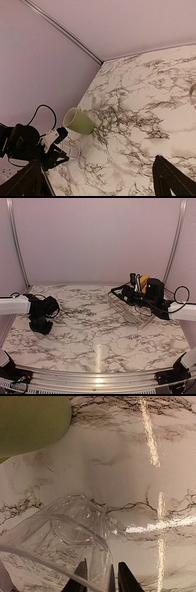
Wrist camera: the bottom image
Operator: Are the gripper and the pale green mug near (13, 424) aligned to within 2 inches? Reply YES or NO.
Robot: NO
